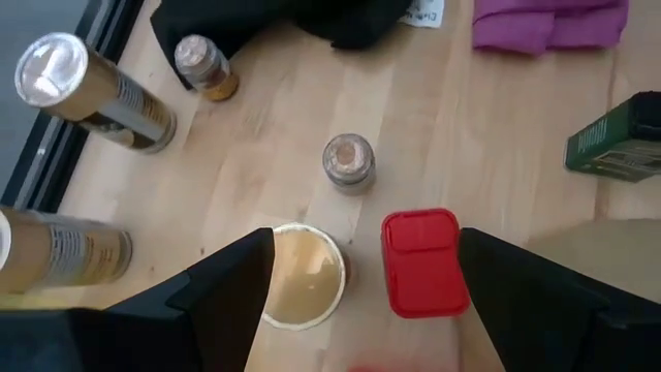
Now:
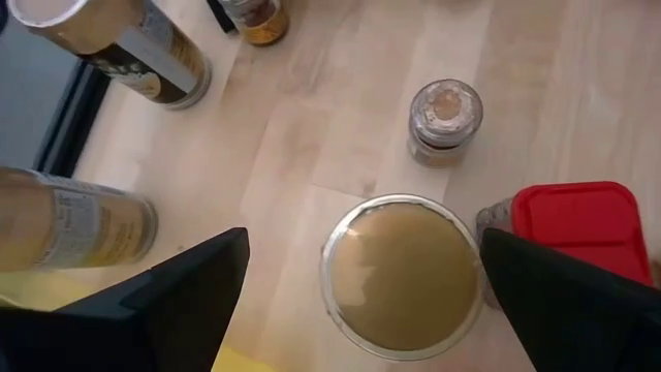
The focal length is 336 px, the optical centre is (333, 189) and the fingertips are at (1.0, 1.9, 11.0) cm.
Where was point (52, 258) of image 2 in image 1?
[47, 280]
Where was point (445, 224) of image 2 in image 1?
[321, 243]
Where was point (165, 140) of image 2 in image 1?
[138, 179]
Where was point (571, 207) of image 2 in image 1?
[416, 226]
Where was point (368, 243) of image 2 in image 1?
[278, 257]
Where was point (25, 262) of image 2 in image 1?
[26, 284]
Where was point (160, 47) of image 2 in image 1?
[133, 110]
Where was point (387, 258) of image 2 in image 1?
[289, 267]
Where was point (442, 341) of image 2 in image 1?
[319, 316]
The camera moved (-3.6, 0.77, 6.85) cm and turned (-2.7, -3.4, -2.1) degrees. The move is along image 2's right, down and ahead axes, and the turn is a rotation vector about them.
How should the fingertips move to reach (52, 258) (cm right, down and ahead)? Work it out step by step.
In image 1: (47, 280)
Lens distortion: small
With the camera's turn undone = (47, 280) rotated by (2.7, 3.4, 2.1) degrees = (80, 250)
Shift in x = 80 - 52 = 28 px
Pixels from centre = 80 - 333 = -253 px
Depth = (focal length * move right - pixels from centre * move ahead) / shift = (336 * (-3.6) - (-253) * 6.85) / 28 = (-1209.6 - (-1733.05)) / 28 = 523.45 / 28 = 18.7 cm
Right of the camera ≈ -15.9 cm
Down from the camera ≈ 3.9 cm
Offset = (right, down, depth) - fingertips = (-15.9, 3.9, 18.7) - (1.0, 1.9, 11.0) = (-16.9, 2.0, 7.7) cm
If I closed now, would that point be between the fingertips? no
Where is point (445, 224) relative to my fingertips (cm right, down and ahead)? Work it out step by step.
In image 1: (321, 243)
Lens distortion: small
With the camera's turn undone = (321, 243) rotated by (2.7, 3.4, 2.1) degrees = (339, 227)
Shift in x = 339 - 445 = -106 px
Pixels from centre = 339 - 333 = 6 px
Depth = (focal length * move right - pixels from centre * move ahead) / shift = (336 * (-3.6) - 6 * 6.85) / (-106) = (-1209.6 - 41.1) / (-106) = -1250.7 / (-106) = 11.8 cm
Right of the camera = (x - centre x) * depth / focal length = (445 - 333) * 11.8 / 336 = 3.9 cm
Down from the camera = (y - centre y) * depth / focal length = (224 - 189) * 11.8 / 336 = 1.2 cm
Offset = (right, down, depth) - fingertips = (3.9, 1.2, 11.8) - (1.0, 1.9, 11.0) = (2.9, -0.7, 0.8) cm
If I closed now, would that point be between the fingertips? maybe
